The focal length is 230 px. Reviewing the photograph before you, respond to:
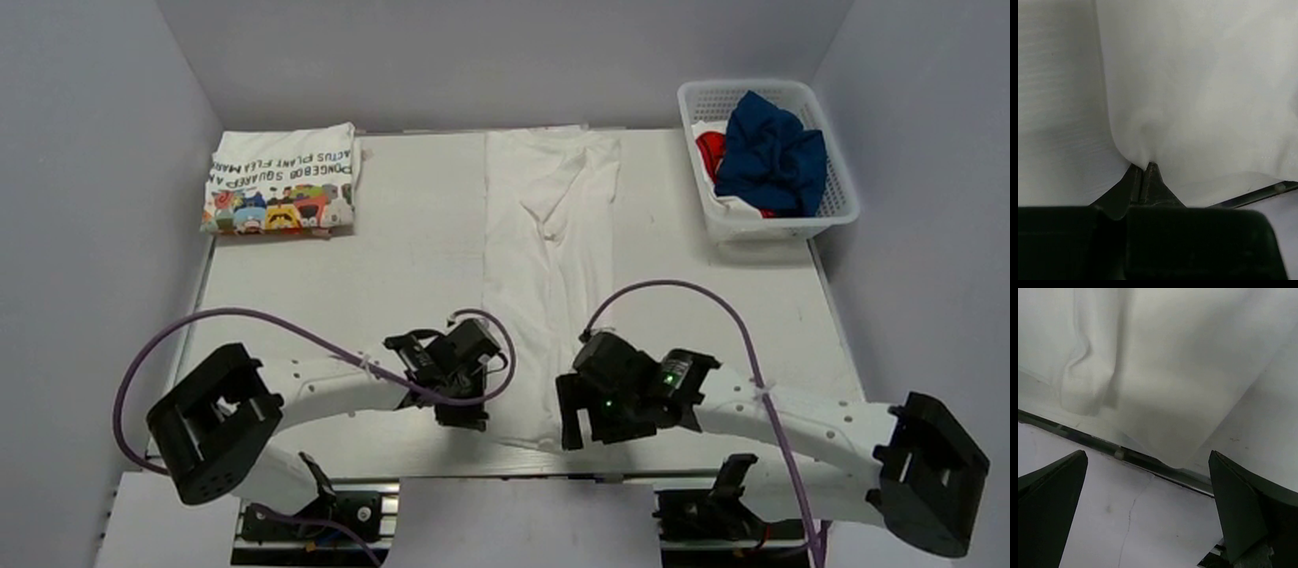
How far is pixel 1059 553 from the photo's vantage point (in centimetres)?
10.9

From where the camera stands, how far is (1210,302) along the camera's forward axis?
122mm

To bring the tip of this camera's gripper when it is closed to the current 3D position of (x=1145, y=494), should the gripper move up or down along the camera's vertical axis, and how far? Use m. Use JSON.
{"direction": "down", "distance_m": 0.045}

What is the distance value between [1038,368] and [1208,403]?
0.13 metres

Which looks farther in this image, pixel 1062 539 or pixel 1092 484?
pixel 1092 484

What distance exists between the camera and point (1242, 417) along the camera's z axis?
0.15 m

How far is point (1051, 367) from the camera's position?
17.0cm

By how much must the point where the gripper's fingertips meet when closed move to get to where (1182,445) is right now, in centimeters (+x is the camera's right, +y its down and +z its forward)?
(2.6, -0.5, 3.0)

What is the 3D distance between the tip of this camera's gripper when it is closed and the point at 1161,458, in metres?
0.04

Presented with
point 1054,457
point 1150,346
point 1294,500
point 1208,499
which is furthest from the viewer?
point 1054,457

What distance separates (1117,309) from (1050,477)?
102 millimetres

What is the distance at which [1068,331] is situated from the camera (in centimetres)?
15.1

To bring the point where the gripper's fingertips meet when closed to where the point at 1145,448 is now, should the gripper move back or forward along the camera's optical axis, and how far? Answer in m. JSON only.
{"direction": "forward", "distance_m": 0.042}

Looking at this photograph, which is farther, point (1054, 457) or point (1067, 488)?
point (1054, 457)

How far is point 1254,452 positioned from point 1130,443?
0.10 metres

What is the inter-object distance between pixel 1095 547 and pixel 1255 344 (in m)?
0.31

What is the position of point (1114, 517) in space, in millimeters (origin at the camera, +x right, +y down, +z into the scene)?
(-49, 101, 256)

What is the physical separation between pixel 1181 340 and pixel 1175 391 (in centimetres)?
3.4

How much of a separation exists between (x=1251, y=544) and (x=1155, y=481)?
0.13m

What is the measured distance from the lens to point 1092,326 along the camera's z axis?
0.14 m

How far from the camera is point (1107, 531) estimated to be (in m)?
0.28

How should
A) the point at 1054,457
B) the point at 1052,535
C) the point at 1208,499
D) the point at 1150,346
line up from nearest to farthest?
1. the point at 1052,535
2. the point at 1150,346
3. the point at 1208,499
4. the point at 1054,457

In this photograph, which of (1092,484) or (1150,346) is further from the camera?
(1092,484)

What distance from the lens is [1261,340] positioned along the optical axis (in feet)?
0.41

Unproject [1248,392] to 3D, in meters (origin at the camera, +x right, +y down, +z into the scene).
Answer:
(0.057, -0.022, 0.143)

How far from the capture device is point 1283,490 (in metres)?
0.09

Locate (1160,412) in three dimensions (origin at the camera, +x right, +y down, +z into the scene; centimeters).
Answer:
(0.2, -1.1, 16.8)
